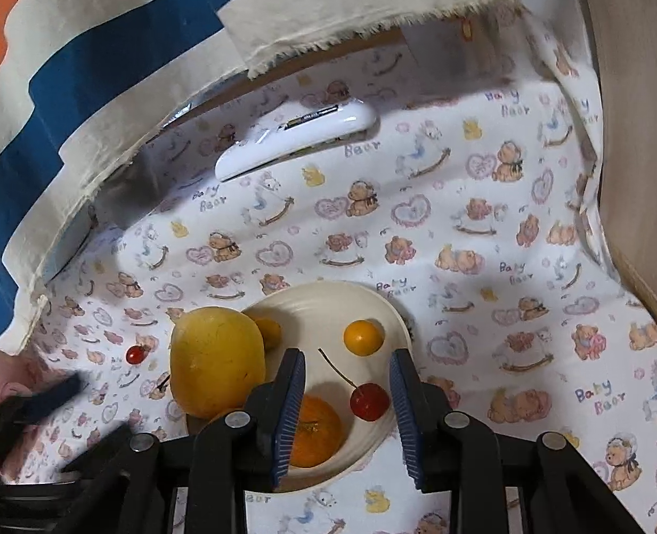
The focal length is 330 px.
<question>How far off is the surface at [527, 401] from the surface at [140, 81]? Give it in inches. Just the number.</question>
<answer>14.5</answer>
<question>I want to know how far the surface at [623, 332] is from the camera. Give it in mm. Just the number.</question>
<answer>173</answer>
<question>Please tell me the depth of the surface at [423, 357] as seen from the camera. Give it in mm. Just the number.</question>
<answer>230</answer>
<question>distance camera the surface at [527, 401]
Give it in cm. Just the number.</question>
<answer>17.8</answer>
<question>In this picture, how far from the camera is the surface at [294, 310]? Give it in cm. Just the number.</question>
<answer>30.7</answer>
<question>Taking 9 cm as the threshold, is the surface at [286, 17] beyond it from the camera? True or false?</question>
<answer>true</answer>
